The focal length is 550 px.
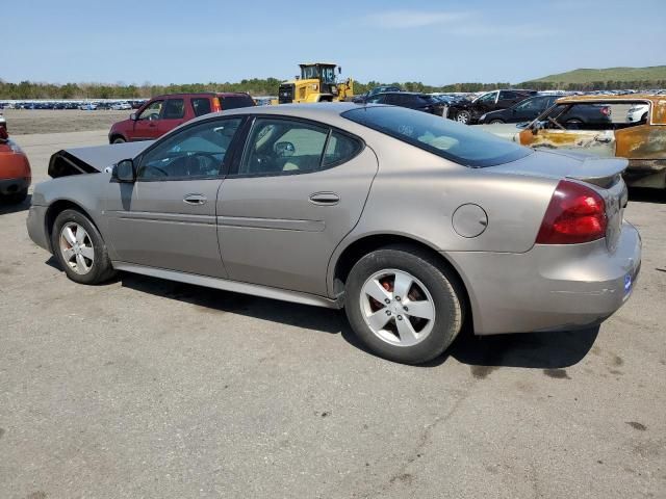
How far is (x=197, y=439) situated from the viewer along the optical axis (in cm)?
269

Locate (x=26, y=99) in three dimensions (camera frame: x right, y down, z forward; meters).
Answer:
(-44.08, -21.63, 79.81)

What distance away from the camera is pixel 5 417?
291cm

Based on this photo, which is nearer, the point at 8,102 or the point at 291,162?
the point at 291,162

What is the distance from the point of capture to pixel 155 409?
9.70ft

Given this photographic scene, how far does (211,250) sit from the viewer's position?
3.91 meters

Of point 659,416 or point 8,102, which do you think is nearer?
point 659,416

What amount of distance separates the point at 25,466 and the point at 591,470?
251 centimetres

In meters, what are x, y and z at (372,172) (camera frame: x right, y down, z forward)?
(0.23, -0.46, 3.27)

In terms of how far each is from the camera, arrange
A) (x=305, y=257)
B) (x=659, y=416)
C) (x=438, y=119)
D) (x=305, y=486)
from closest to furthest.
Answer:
1. (x=305, y=486)
2. (x=659, y=416)
3. (x=305, y=257)
4. (x=438, y=119)

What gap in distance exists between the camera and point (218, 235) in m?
3.83

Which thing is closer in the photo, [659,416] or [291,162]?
[659,416]

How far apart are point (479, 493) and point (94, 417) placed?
1946mm

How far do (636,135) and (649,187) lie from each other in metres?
0.76

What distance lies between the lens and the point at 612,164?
345cm

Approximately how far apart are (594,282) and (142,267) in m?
3.27

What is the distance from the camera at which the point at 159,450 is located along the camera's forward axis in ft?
8.57

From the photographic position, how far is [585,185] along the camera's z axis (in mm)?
2883

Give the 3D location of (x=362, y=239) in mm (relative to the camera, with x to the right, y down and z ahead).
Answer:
(178, -59, 3324)

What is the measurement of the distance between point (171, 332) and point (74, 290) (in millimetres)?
1408

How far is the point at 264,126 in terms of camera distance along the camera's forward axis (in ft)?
12.4

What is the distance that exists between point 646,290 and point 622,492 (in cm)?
269

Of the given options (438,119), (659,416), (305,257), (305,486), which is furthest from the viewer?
(438,119)
